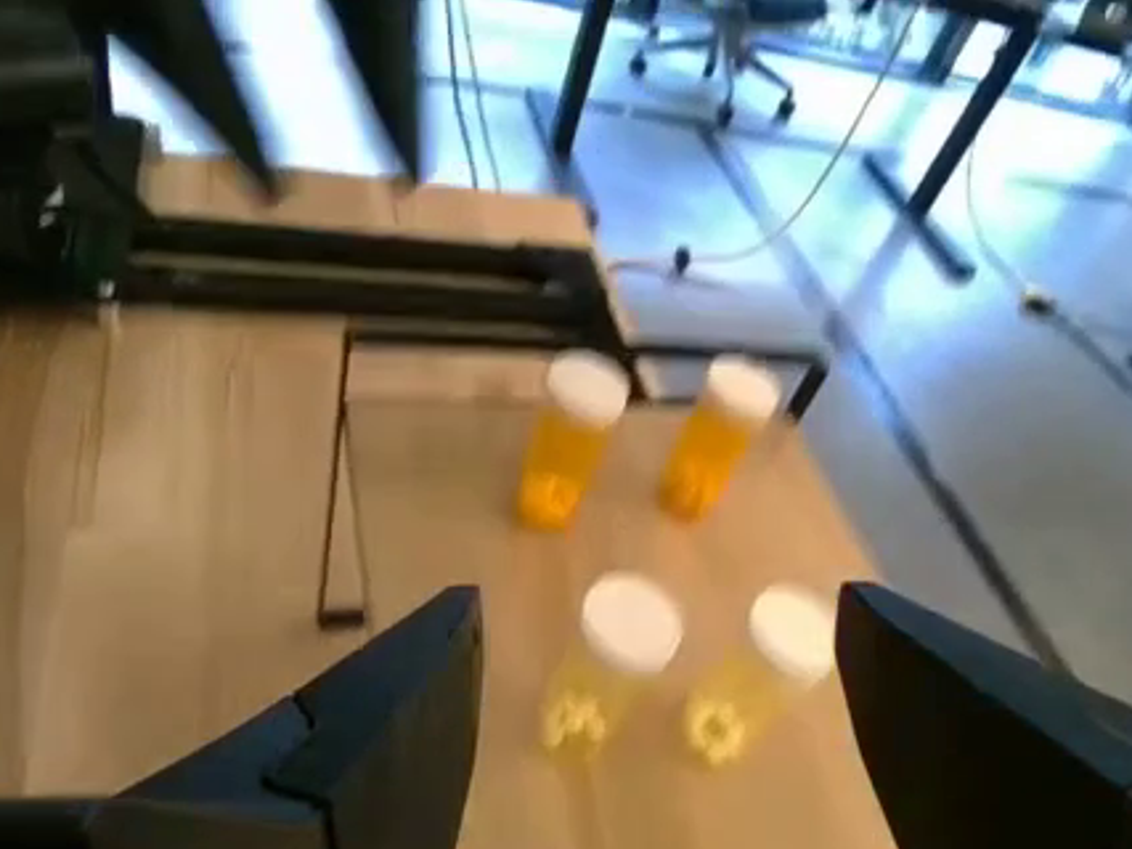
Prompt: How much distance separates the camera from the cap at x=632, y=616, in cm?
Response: approximately 21 cm

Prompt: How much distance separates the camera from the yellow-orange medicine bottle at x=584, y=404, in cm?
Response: approximately 27 cm

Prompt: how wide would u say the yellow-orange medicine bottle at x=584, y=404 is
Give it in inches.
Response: approximately 1 in

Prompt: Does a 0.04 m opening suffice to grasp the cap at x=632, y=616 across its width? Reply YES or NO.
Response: YES

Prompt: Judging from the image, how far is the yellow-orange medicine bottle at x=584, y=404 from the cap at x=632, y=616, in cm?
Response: approximately 8 cm

